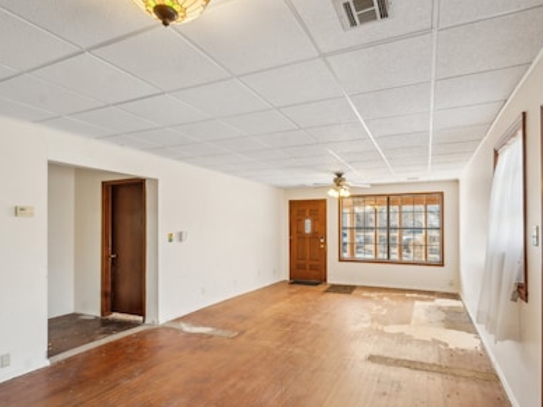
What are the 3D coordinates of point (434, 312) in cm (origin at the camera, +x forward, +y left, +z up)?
(488, -277, -185)

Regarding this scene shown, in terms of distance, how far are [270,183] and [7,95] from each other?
530 cm

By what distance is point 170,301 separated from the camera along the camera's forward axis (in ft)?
15.8

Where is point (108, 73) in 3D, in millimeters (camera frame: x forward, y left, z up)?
(2329, 1099, 875)

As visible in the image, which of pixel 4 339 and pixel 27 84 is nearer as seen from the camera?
pixel 27 84

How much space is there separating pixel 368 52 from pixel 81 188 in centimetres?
508

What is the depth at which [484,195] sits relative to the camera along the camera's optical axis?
3.50 m

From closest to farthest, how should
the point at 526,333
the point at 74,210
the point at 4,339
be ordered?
1. the point at 526,333
2. the point at 4,339
3. the point at 74,210

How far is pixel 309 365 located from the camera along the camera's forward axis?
10.2ft

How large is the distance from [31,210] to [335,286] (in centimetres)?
589

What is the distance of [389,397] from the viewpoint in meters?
2.44

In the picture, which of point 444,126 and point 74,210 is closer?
point 444,126

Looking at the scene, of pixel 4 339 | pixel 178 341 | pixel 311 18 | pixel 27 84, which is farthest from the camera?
pixel 178 341

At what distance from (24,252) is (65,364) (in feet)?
4.07

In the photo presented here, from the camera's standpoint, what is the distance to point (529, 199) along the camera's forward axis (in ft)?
6.45

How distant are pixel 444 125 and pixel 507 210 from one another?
1.15 metres

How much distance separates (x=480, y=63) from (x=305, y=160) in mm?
3005

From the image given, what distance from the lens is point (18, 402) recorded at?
8.61 ft

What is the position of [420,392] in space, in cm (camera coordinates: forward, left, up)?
(250, -133, -167)

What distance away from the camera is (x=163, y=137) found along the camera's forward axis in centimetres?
384

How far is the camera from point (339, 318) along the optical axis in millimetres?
4742

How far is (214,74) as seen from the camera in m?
2.29
